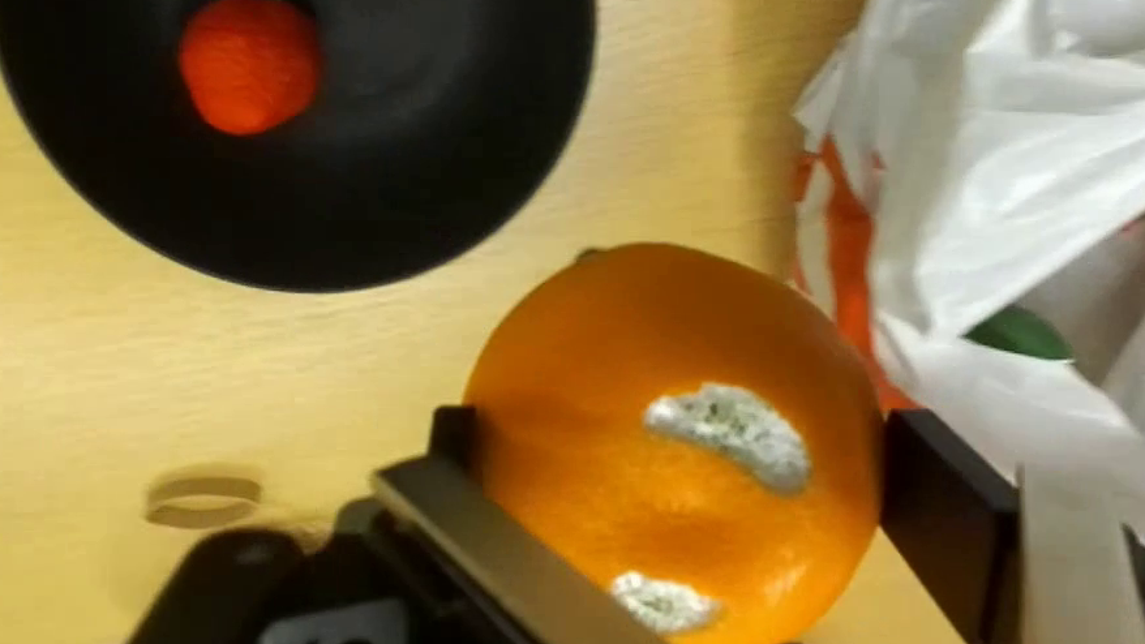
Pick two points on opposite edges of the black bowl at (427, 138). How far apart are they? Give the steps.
Actual span ≈ 17.1 cm
Edges: (0, 69), (591, 69)
Apparent span = 591 - 0 = 591 px
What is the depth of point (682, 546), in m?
0.139
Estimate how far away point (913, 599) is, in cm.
58.1
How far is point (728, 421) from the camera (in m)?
0.140
